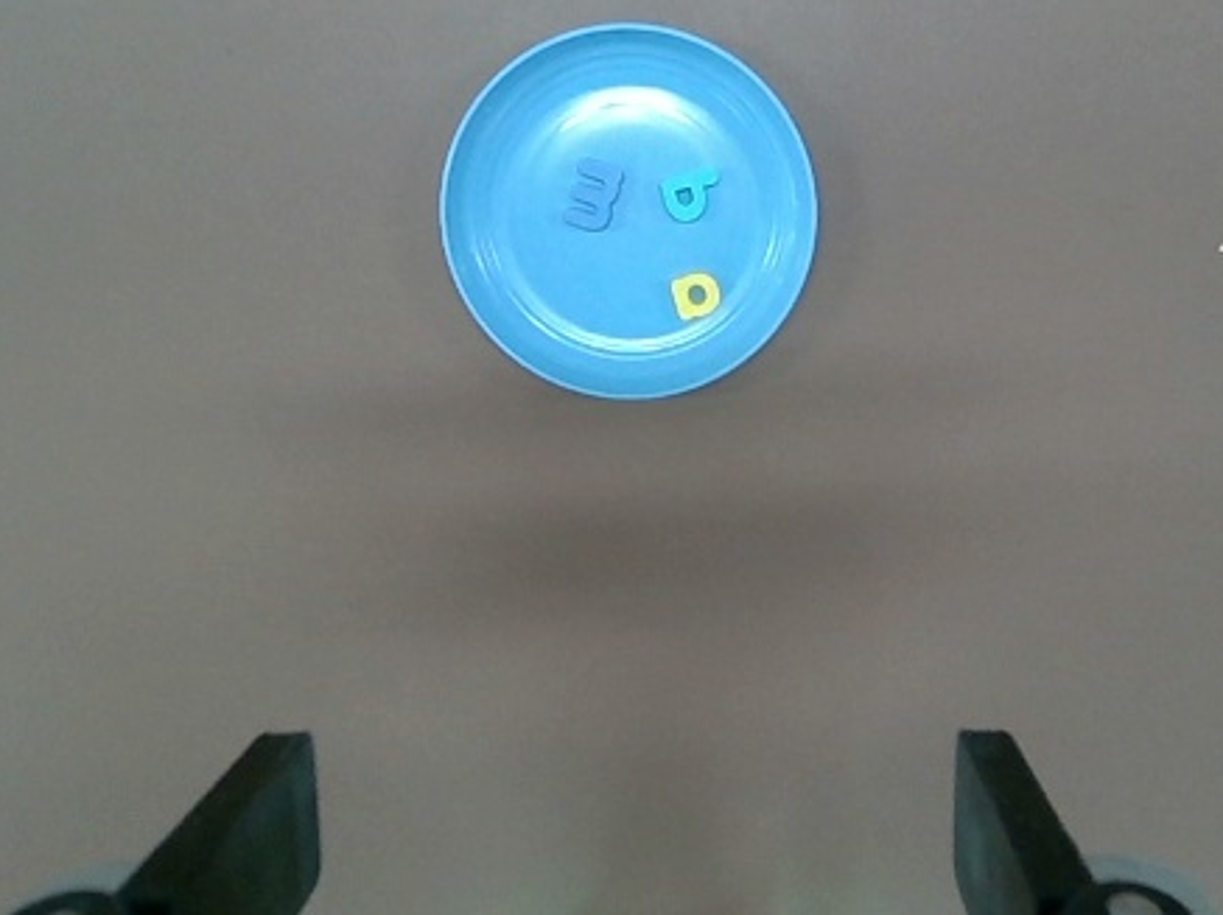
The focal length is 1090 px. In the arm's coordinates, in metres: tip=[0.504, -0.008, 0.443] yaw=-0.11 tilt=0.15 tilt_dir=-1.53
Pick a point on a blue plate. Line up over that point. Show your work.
Blue plate: pixel (628, 205)
Spot straight below the gripper: (670, 271)
Gap right in the picture ≈ -0.021 m
Gap up in the picture ≈ 0.036 m
Picture right, in the arm's axes = (cos(yaw), sin(yaw)) = (cos(-0.11), sin(-0.11)) = (0.994, -0.110)
Picture up, in the arm's axes = (-sin(yaw), cos(yaw)) = (0.110, 0.994)
Move = gap right · picture right + gap up · picture up = -0.021 · (0.994, -0.110) + 0.036 · (0.110, 0.994) = (-0.017, 0.038) m
Goal = tip + move = (0.504, -0.008) + (-0.017, 0.038) = (0.487, 0.030) m
Length of the move = √((-0.017)² + 0.038²) = 0.042 m
Lined up before moving (within 0.02 m)? 0.042 ≥ 0.02, so no
